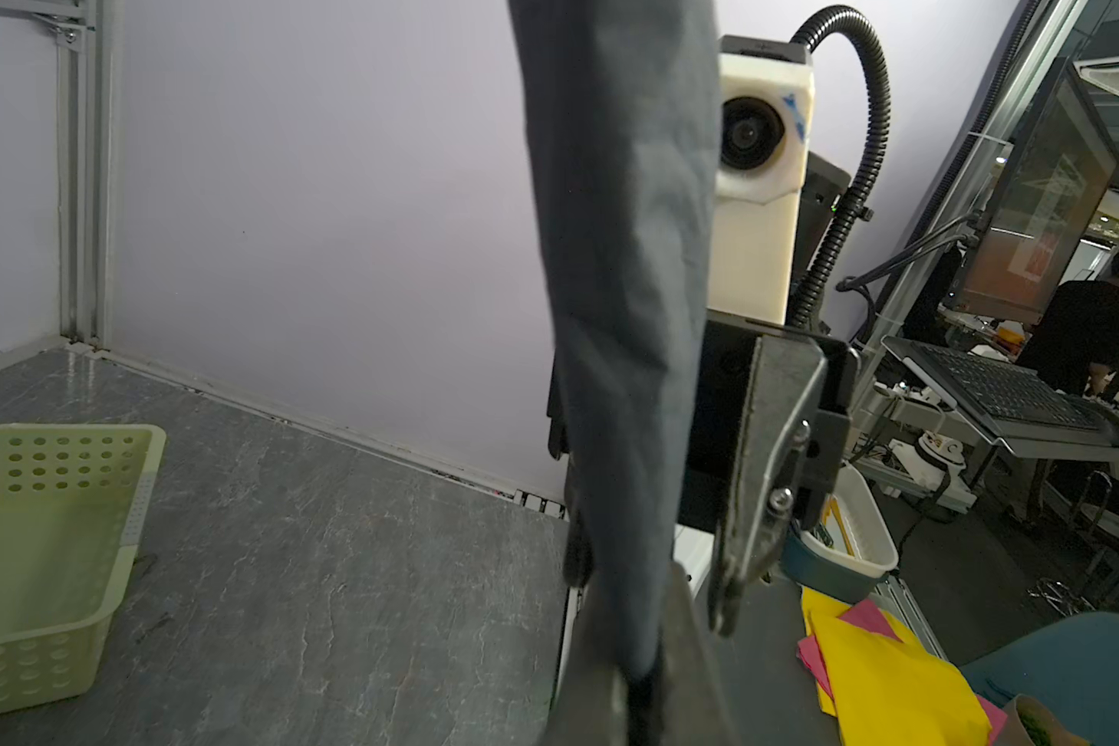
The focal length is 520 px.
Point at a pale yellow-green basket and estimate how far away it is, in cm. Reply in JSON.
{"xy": [11, 507], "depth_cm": 47.7}
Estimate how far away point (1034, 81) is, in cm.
58.9
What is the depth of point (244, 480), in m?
0.59
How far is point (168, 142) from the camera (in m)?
0.65
